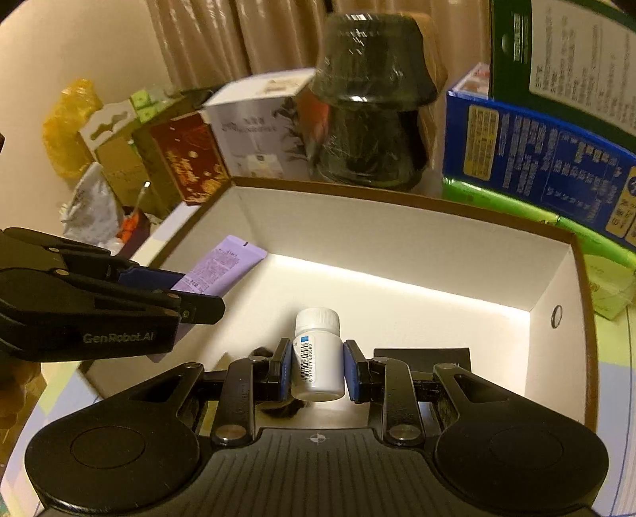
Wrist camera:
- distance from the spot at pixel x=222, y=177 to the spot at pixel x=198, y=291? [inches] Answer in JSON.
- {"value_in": 11.7}
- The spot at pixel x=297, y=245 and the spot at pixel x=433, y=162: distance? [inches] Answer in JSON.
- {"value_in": 7.1}
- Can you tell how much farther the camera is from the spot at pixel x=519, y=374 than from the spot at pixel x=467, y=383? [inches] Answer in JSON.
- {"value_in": 5.7}
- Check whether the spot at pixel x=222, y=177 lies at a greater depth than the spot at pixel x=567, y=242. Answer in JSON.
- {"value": true}
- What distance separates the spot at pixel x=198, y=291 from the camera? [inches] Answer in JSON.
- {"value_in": 7.4}
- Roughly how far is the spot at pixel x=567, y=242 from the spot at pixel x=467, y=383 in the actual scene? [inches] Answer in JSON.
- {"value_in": 7.8}
